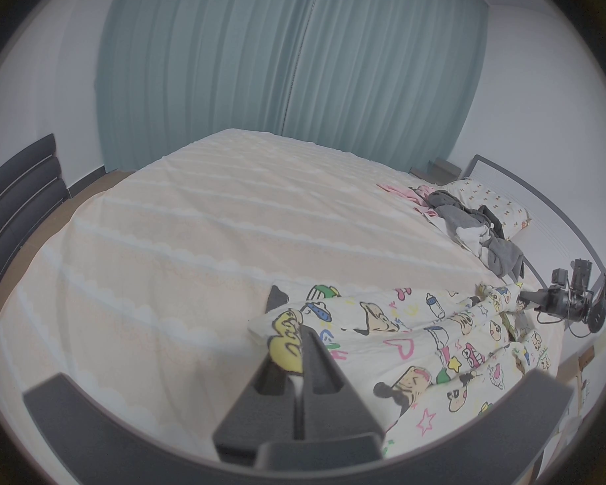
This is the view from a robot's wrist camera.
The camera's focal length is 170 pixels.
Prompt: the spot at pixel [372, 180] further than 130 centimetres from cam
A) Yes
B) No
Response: B) No

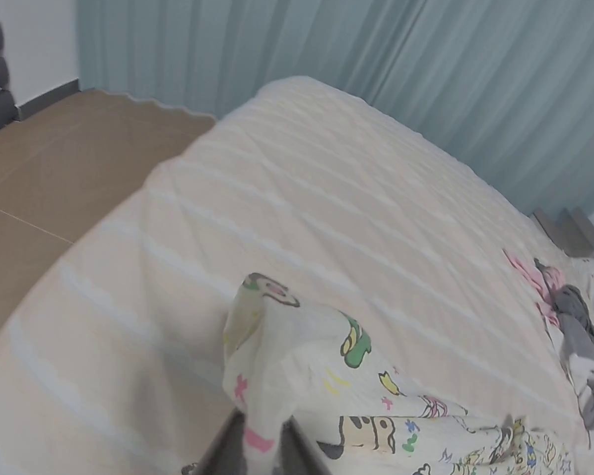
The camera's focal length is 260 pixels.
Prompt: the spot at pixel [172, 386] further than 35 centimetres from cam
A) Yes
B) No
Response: B) No

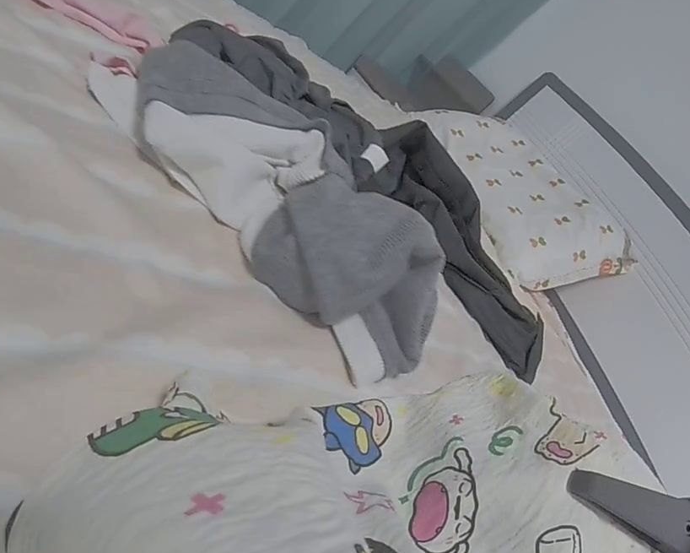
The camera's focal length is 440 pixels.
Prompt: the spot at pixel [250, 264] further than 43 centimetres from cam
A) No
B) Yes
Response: A) No

